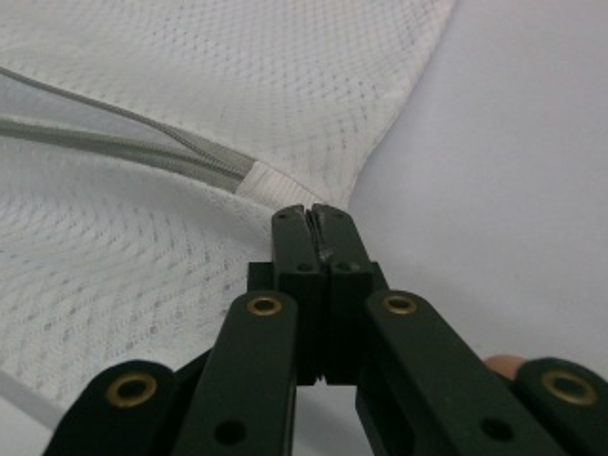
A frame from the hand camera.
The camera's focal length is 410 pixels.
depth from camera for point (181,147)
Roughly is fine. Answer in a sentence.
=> It's about 17 centimetres away.
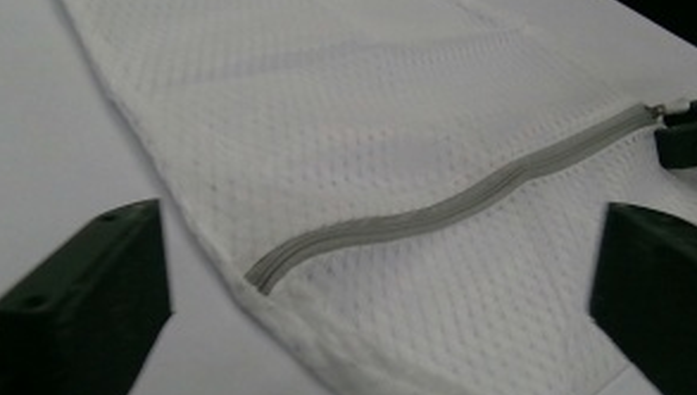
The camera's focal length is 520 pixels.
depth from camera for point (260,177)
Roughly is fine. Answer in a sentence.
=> It's about 21 centimetres away.
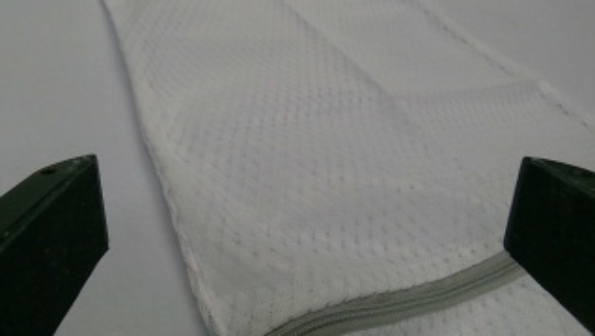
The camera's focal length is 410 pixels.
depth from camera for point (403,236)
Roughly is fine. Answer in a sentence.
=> It's about 19 centimetres away.
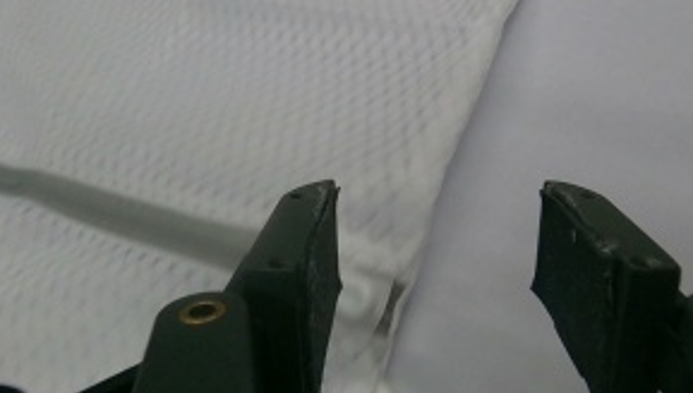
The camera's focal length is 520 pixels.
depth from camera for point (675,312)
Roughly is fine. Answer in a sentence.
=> It's about 7 centimetres away.
